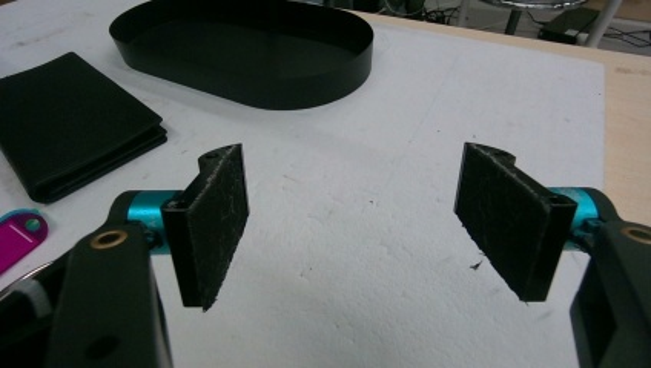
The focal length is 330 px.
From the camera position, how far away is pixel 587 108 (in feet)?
0.869

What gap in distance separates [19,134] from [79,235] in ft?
0.368

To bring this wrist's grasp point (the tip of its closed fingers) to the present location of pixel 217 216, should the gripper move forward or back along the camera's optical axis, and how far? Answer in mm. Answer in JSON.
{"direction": "back", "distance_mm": 29}

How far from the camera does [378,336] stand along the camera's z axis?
0.153 metres

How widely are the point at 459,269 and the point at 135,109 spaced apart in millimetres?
257

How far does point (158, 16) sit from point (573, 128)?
45.5 centimetres

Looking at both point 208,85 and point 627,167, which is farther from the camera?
point 208,85

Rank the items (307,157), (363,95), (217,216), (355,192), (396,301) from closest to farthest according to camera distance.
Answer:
(217,216) → (396,301) → (355,192) → (307,157) → (363,95)

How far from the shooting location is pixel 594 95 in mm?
276

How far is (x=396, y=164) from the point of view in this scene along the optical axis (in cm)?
22.9

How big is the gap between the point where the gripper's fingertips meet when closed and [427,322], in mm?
83

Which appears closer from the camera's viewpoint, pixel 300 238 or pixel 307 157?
pixel 300 238

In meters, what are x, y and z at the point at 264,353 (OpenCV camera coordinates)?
(-0.027, 0.077, 0.150)

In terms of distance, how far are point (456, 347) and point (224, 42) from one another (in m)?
0.371

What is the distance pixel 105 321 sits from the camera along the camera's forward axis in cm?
4.9

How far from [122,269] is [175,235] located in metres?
0.013

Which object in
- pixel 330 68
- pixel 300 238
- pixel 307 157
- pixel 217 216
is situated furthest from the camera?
pixel 330 68

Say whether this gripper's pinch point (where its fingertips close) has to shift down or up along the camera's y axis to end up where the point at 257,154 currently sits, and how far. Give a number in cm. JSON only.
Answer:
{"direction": "up", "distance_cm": 2.8}

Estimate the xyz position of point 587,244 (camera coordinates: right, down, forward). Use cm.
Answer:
(5.9, 1.4, 7.5)

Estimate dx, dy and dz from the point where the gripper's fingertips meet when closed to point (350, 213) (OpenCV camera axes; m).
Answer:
(0.007, 0.012, 0.090)

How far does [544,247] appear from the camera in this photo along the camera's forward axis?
0.242 ft

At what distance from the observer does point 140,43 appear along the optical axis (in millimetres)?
382

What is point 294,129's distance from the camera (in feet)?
0.862

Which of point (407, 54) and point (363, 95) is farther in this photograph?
point (407, 54)

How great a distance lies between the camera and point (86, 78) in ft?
0.981

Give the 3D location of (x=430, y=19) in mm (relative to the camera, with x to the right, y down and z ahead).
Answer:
(600, -938, 1892)

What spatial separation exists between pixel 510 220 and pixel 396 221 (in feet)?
0.376
